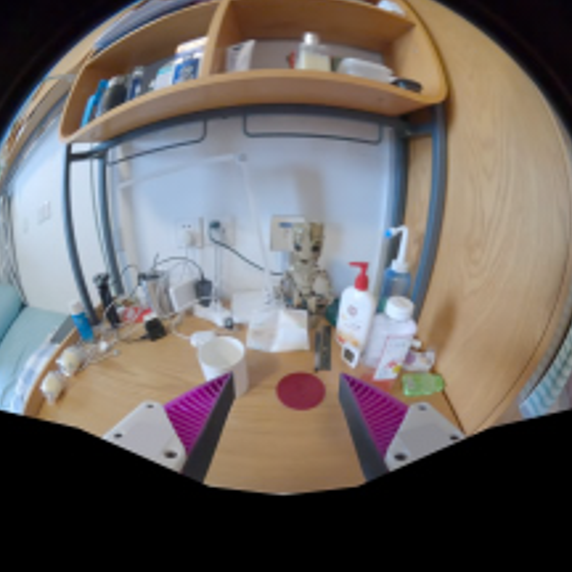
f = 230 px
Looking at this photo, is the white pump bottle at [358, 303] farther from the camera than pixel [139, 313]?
no

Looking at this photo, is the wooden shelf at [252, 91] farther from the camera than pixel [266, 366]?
no

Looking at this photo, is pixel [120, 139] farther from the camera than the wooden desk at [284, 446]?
yes

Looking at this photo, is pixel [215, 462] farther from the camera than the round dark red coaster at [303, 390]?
no

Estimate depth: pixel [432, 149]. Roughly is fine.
32cm or so.

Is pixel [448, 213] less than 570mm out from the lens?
yes

